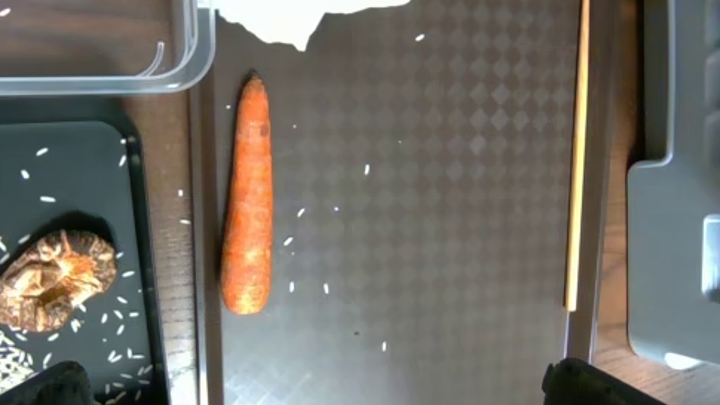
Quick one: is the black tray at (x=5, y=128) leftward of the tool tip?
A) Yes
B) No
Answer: A) Yes
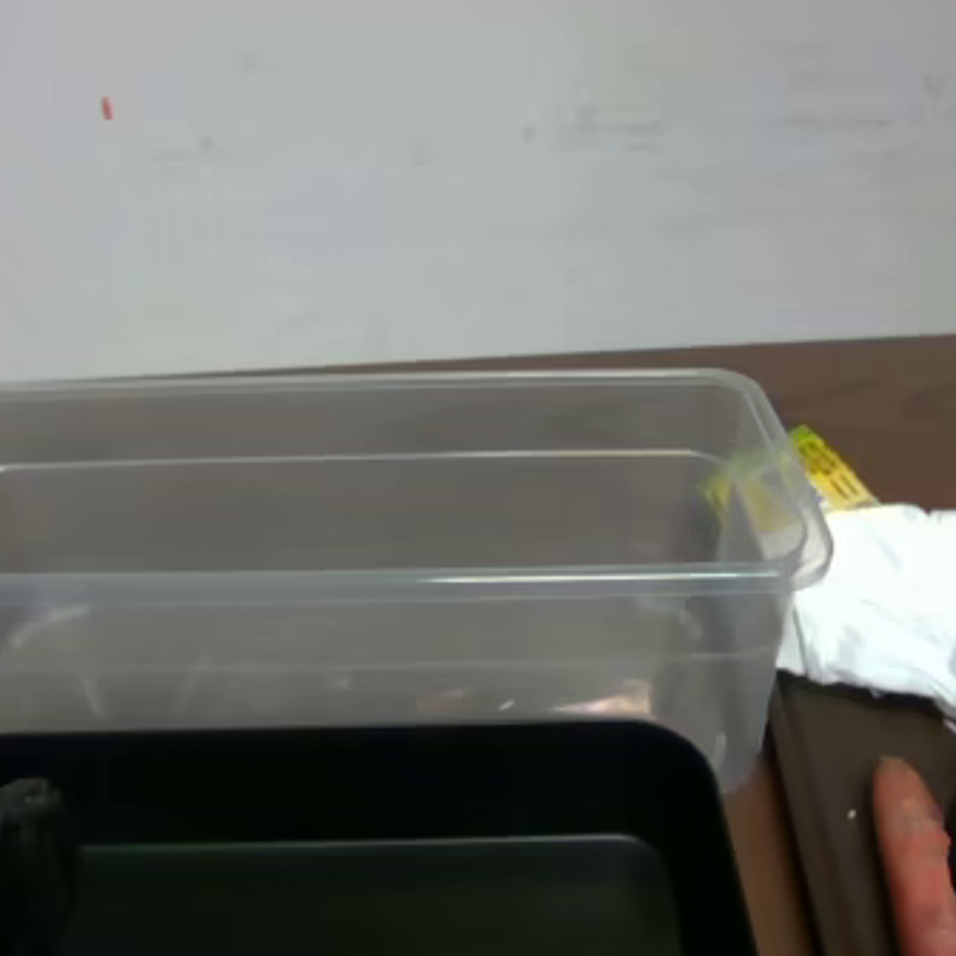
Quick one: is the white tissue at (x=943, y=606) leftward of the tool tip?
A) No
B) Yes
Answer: A) No
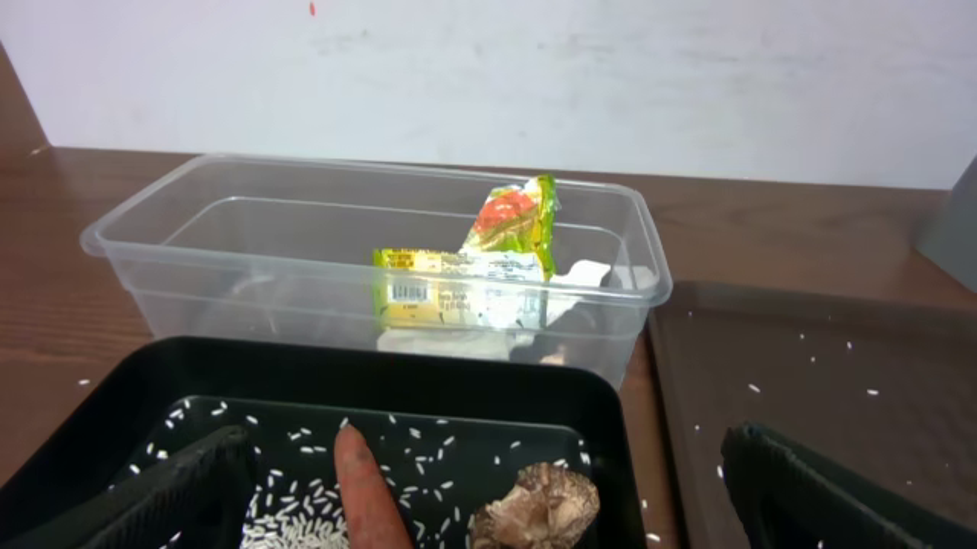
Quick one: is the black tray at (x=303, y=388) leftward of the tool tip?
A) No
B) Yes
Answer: B) Yes
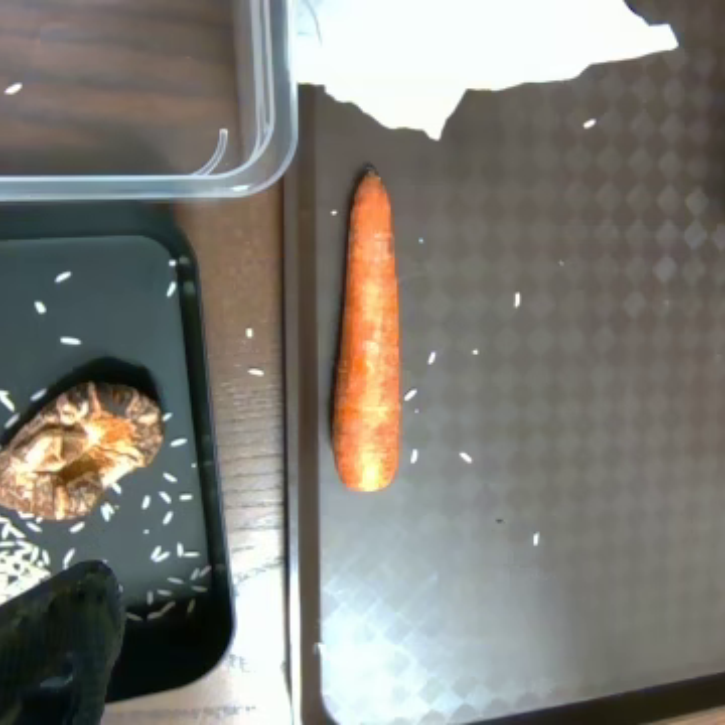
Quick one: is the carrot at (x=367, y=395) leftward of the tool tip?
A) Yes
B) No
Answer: A) Yes
